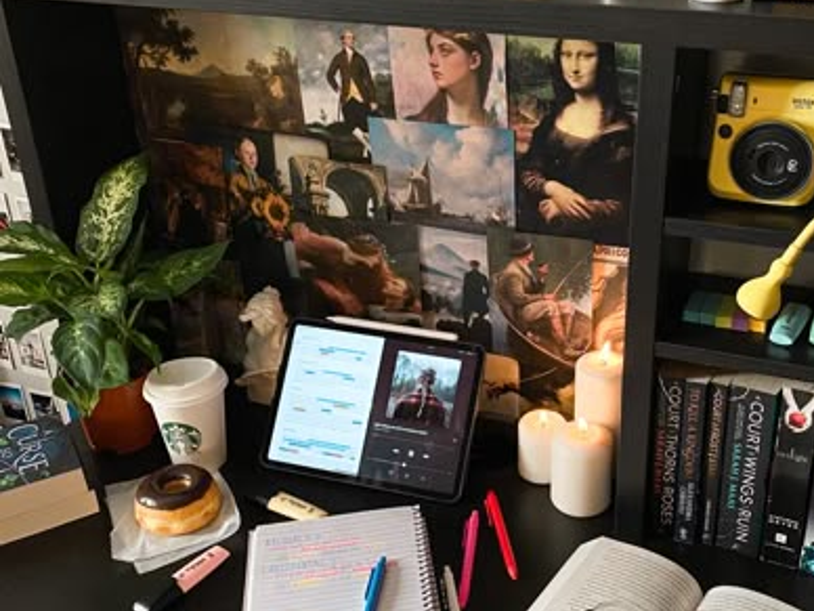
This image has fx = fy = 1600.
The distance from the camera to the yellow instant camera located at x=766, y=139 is 131.2 centimeters.
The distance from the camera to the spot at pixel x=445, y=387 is 153.3 centimeters.
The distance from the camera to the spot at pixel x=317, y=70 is 153.3 centimeters.
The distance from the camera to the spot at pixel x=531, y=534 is 148.1 centimeters.
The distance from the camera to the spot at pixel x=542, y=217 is 151.0 centimeters.
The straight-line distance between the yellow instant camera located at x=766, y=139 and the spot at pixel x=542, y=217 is 27.1 centimeters.
